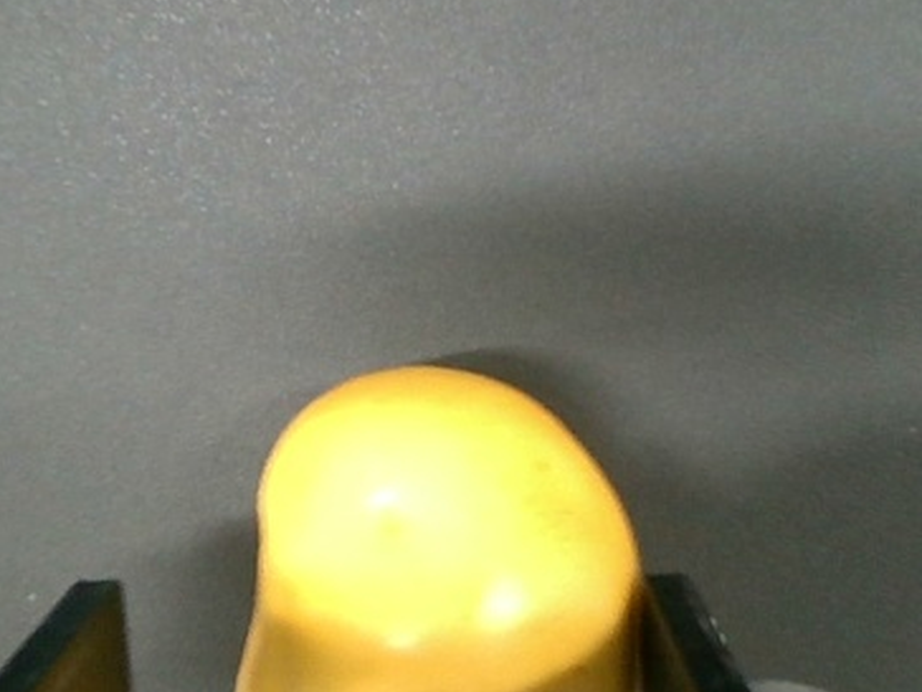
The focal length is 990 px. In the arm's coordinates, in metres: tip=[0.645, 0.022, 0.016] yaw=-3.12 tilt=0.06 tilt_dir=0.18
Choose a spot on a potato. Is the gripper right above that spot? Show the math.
Potato: at (429, 596)
Where the gripper would land: (387, 651)
Error right in the image: about 0.011 m
Error up in the image: about 0.024 m
Image right, in the arm's axes = (cos(yaw), sin(yaw)) = (cos(-3.12), sin(-3.12)) = (-1.000, -0.022)
Image up, in the arm's axes = (-sin(yaw), cos(yaw)) = (0.022, -1.000)
Move = error right * image right + error up * image up = 0.011 * (-1.000, -0.022) + 0.024 * (0.022, -1.000) = (-0.010, -0.024) m
Goal = tip + move = (0.645, 0.022) + (-0.010, -0.024) = (0.635, -0.002) m
Length of the move = sqrt((-0.010)^2 + (-0.024)^2) = 0.026 m
Lined up (within 0.02 m)? 0.026 >= 0.02, so no
